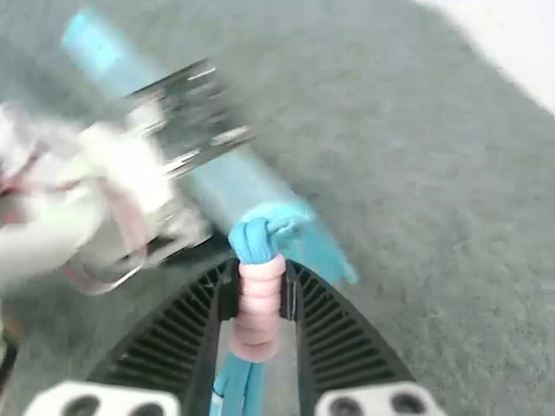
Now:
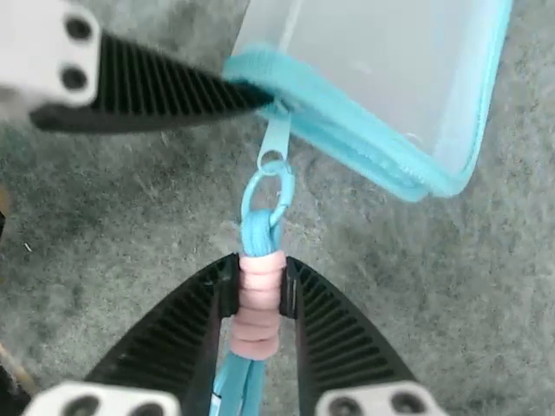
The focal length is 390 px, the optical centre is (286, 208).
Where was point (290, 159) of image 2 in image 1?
hidden
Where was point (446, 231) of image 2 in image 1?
[350, 296]
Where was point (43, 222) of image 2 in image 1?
[46, 349]
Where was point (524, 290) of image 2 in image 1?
[421, 330]
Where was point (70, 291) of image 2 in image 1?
hidden
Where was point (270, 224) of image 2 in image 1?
moved
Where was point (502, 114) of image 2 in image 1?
[365, 210]
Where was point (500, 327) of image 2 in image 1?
[413, 363]
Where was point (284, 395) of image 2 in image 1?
out of view
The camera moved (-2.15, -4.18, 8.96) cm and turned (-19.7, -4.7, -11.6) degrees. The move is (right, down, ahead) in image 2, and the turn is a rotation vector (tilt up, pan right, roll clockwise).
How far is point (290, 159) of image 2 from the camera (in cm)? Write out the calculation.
Match in image 1: hidden, so can't triangulate
Depth by eye ≈ 22.6 cm
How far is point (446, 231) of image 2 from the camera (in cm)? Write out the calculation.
Match in image 1: (350, 296)
Lens distortion: small
Without the rotation = (350, 296) rotated by (19.7, 4.7, 11.6) degrees = (376, 176)
Disparity in x = 376 - 446 = -70 px
Pixels from centre = 376 - 286 = 90 px
Depth = (focal length × move right - pixels from centre × move ahead) / disparity = (390 × (-2.15) - 90 × 8.96) / (-70) = (-838.5 - 806.4) / (-70) = -1644.9 / (-70) = 23.5 cm
